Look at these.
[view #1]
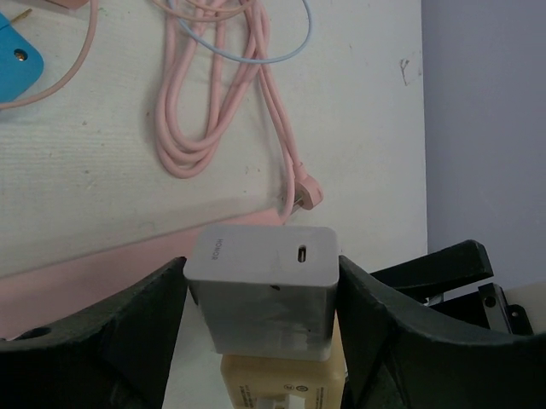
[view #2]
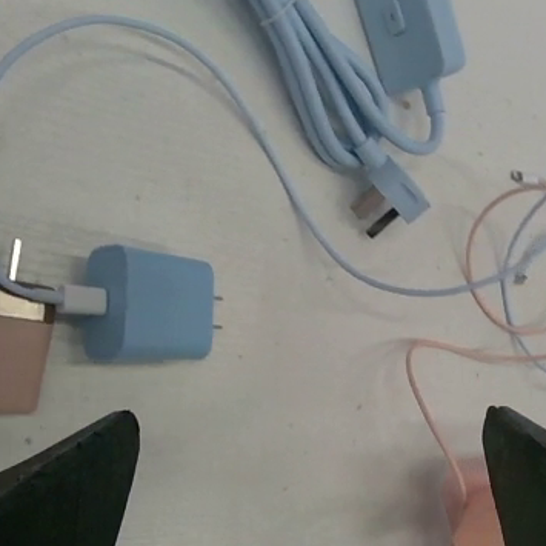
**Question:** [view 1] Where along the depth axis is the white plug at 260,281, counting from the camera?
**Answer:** 4.4 in

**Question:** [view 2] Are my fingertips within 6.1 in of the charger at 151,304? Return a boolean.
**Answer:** True

